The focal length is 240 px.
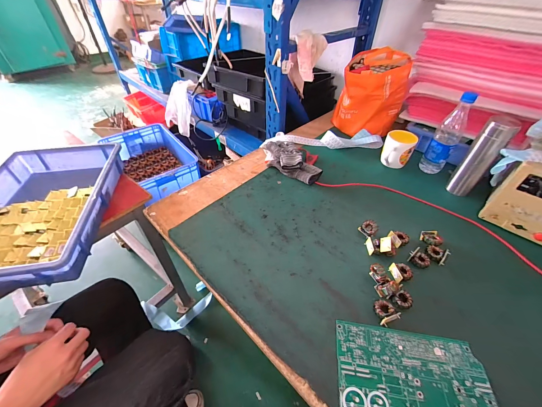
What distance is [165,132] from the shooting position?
158.5cm

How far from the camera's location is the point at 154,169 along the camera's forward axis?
5.091ft

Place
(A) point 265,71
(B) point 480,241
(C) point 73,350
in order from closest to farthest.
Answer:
(C) point 73,350 < (B) point 480,241 < (A) point 265,71

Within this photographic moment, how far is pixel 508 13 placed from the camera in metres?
0.64

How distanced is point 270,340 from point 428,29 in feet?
3.17

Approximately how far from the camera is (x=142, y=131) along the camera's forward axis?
1.60 meters

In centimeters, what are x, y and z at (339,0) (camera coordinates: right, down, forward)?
(30.6, -90.5, 108.9)

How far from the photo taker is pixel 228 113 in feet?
3.92

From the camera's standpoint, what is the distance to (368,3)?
99.1cm

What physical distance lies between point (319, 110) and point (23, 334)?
49.61 inches

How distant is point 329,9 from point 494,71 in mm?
780

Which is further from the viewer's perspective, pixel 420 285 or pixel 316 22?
pixel 316 22

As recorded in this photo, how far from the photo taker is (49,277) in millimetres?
458

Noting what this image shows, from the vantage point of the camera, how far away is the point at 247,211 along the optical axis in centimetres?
62.3

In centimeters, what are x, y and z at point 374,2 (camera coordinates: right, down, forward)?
(41.6, -80.6, 97.6)

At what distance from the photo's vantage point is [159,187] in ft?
4.11

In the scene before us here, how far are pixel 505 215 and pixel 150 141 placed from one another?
1.79m

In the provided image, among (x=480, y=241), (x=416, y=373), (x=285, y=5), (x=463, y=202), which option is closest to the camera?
(x=416, y=373)

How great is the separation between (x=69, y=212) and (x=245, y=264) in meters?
0.43

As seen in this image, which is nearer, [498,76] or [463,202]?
[463,202]

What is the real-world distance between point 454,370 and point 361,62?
0.85 metres

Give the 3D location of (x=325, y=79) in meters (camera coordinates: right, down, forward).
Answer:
(0.266, -0.611, 1.197)

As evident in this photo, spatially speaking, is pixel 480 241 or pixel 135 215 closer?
pixel 480 241
